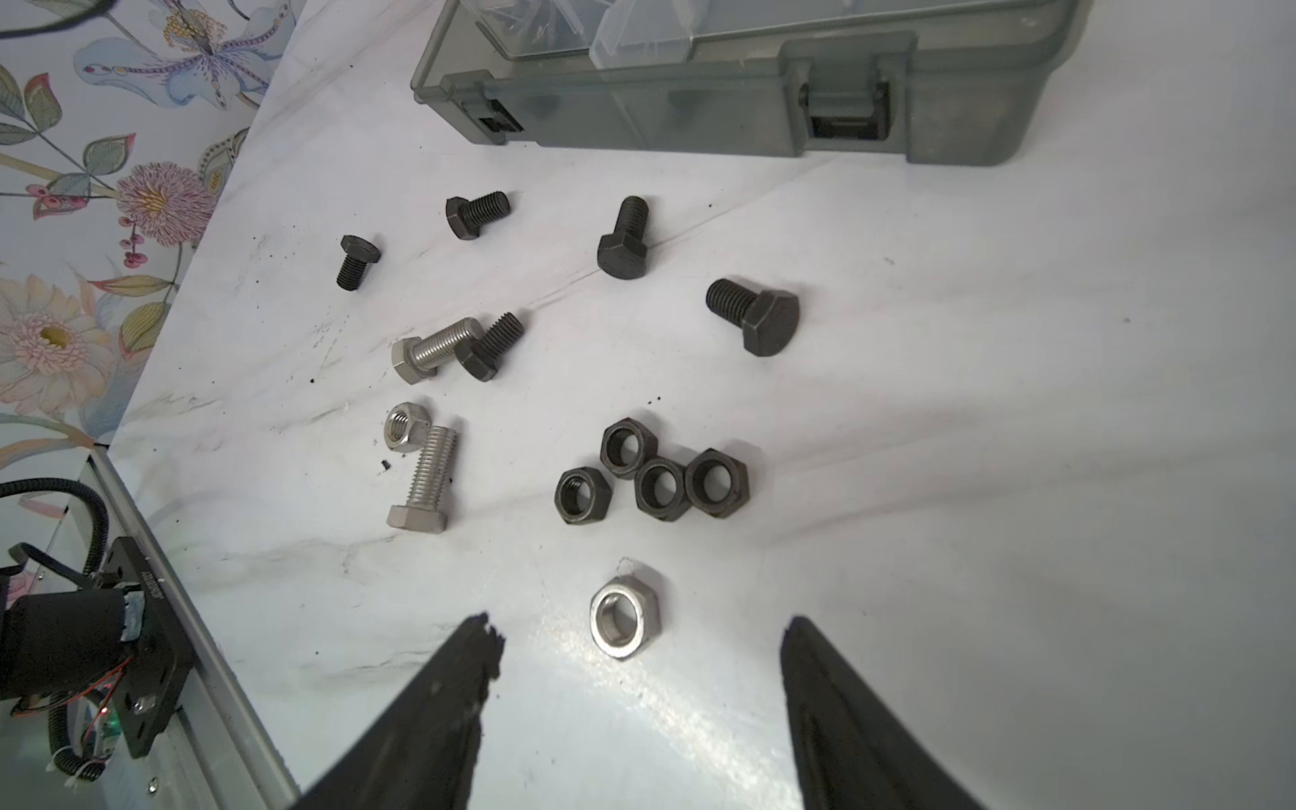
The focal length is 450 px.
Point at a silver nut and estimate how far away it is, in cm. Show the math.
Position in the image: (626, 626)
Endpoints: (594, 640), (654, 591)
Apparent span = sqrt((654 - 594)**2 + (640 - 591)**2) = 77 px
Physical span ~ 2.8 cm
Depth = focal length * physical span / apparent span = 450 * 2.8 / 77 = 16.4 cm
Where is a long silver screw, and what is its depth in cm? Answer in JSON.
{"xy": [423, 480], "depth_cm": 22.6}
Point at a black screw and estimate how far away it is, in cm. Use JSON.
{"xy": [491, 345], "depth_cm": 23.0}
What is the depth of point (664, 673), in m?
0.164
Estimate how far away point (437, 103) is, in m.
0.260
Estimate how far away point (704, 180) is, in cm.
20.9
